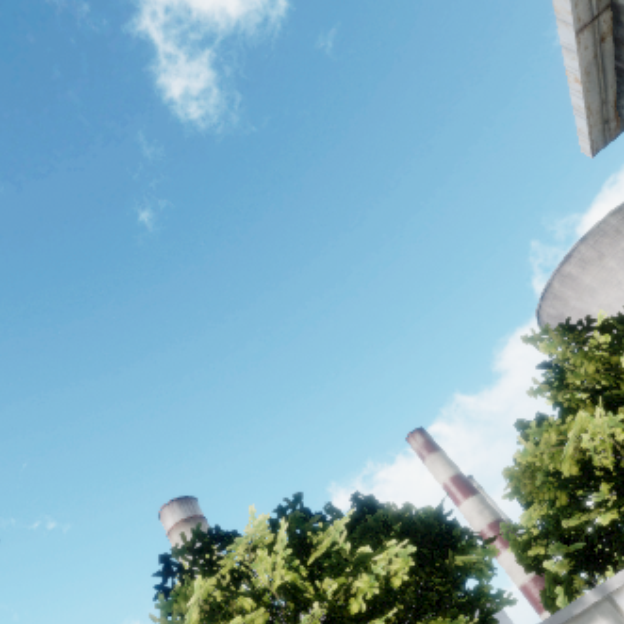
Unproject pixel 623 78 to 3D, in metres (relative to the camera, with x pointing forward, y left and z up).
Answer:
(12.48, -5.34, 3.96)

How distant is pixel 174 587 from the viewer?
1120 centimetres

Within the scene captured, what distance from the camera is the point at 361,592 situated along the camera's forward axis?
982cm

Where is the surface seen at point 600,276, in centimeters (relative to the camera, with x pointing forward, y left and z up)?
(8437, -3535, 328)

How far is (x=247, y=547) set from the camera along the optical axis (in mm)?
10338

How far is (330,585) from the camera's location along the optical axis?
10.4 m

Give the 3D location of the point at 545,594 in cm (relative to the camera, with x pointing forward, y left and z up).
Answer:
(2031, -761, -963)

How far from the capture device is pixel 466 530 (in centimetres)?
1886

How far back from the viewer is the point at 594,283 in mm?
84870

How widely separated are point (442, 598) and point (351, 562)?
2821mm

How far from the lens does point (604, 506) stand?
51.8ft

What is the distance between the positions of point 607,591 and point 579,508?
575cm

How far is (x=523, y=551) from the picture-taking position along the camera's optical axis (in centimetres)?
2144

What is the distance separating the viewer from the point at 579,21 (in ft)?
37.3
